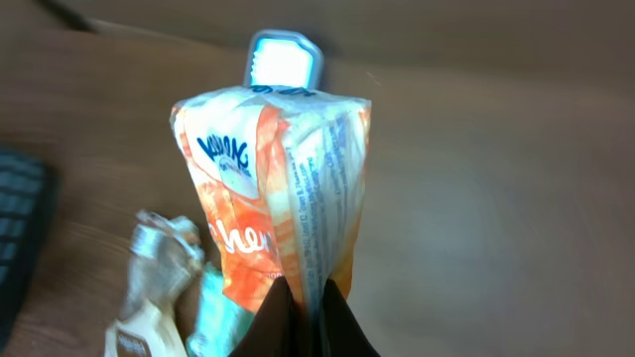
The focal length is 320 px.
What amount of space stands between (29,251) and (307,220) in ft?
2.246

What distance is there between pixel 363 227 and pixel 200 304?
0.247 m

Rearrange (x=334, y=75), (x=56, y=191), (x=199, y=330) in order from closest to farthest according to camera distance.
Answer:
(x=199, y=330)
(x=334, y=75)
(x=56, y=191)

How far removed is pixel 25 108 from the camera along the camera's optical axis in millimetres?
670

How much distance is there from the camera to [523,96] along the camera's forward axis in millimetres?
433

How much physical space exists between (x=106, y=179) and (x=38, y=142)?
0.680 feet

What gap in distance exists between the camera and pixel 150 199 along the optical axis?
20.95 inches

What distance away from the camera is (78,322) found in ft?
1.649

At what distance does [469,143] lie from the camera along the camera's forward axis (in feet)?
1.422

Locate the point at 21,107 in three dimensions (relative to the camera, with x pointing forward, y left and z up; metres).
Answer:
(0.674, 0.620, 0.147)

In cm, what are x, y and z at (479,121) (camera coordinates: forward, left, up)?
(43.8, -22.6, 7.6)

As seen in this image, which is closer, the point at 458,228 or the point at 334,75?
the point at 458,228

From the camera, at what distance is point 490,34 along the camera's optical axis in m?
0.398

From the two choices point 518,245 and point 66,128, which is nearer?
point 518,245

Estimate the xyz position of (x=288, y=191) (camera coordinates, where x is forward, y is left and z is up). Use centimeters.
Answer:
(7.2, 0.6, -0.3)

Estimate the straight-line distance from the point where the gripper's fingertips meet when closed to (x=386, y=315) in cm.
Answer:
34.8

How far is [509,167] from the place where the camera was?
41.3cm

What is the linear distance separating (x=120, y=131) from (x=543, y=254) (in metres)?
0.686

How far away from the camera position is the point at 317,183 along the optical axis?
75mm

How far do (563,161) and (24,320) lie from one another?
0.843m

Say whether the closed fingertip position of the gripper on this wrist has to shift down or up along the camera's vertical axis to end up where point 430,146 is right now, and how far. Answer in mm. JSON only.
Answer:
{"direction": "up", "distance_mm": 78}

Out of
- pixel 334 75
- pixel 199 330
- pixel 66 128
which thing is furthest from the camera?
pixel 66 128

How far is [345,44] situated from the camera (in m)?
0.509

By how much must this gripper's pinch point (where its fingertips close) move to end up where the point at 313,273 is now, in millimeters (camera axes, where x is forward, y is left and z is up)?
(-16, 0, 11)

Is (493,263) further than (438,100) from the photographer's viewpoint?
No

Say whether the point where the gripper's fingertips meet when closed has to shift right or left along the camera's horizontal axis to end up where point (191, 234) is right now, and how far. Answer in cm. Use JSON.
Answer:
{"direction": "left", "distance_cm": 17.4}

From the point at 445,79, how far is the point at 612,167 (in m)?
0.228
